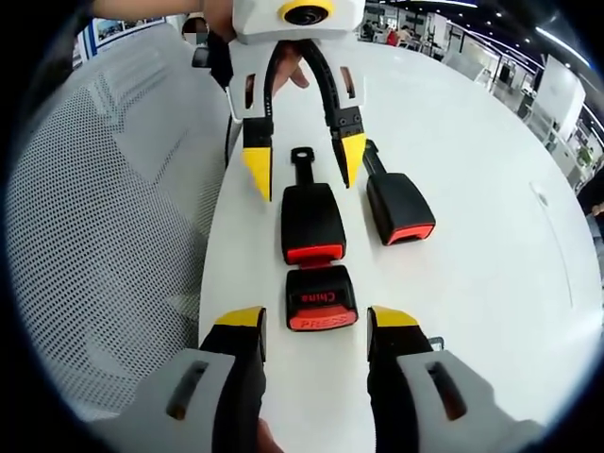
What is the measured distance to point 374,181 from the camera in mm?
186

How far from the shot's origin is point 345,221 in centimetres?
19.1

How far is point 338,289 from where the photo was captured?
130 millimetres

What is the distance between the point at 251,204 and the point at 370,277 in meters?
0.139

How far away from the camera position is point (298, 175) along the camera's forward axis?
0.720 feet

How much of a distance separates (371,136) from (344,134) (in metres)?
0.163

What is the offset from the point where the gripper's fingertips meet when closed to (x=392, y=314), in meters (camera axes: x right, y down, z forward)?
(0.039, -0.017, -0.037)

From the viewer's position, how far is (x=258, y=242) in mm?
182

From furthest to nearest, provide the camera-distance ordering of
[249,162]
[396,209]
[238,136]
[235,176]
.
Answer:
1. [238,136]
2. [235,176]
3. [396,209]
4. [249,162]

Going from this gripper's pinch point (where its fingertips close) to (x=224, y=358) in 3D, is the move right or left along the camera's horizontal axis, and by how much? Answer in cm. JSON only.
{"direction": "left", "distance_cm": 3.6}

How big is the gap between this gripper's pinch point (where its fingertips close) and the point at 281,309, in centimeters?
3.5

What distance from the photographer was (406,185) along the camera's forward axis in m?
0.176

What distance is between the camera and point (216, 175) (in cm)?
24.3

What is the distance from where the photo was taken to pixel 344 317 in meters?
0.123

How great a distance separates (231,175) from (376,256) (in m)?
0.191

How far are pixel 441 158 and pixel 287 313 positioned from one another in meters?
0.305

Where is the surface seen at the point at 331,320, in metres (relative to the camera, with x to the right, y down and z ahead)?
(0.016, 0.063, 0.123)

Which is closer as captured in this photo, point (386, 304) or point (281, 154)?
point (386, 304)

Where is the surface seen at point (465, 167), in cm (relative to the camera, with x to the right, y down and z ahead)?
(26.0, -9.7, 24.5)

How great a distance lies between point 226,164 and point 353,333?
0.833 feet

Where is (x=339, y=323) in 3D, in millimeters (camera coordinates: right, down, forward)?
(21, 66, 125)

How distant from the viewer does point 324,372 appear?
0.122 m

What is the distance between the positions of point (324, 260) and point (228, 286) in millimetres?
85

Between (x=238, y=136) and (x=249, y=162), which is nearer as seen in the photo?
(x=249, y=162)

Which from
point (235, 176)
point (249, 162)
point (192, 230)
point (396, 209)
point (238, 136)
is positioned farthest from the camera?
point (238, 136)

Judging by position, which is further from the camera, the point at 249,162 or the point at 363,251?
the point at 363,251

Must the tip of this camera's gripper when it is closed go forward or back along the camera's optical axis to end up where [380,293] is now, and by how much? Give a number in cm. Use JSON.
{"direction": "forward", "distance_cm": 2.8}
